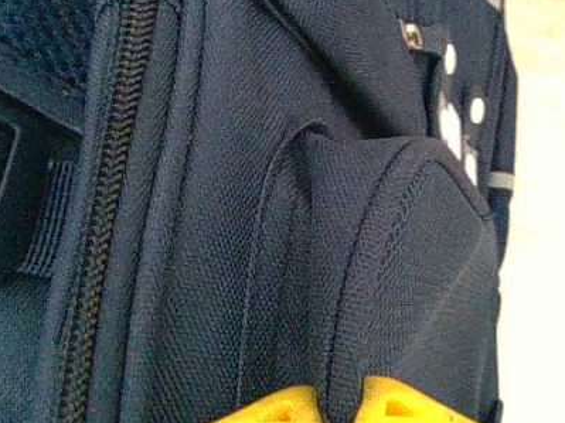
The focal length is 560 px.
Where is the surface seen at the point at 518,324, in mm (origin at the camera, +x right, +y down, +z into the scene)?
(168, 80, 381)

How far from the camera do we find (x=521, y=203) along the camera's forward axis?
15.73 inches

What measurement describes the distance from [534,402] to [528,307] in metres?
0.065

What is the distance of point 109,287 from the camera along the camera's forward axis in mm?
95

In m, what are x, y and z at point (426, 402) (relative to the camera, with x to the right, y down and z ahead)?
(0.021, 0.028, 0.080)

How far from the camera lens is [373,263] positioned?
0.095 m

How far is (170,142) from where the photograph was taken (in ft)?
0.328

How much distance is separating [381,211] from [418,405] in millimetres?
35

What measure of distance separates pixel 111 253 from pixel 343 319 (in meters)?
0.040

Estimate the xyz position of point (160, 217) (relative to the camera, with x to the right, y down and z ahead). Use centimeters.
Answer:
(-2.1, 0.1, 9.8)

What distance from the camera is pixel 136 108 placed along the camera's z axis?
0.325 ft

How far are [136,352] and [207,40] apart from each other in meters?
0.058

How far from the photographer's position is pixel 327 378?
8.5cm

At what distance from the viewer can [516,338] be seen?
379 millimetres

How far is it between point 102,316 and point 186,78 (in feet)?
0.143

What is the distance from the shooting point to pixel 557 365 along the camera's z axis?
1.244 ft

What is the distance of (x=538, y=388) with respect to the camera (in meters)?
0.374

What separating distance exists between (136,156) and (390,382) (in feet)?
0.187
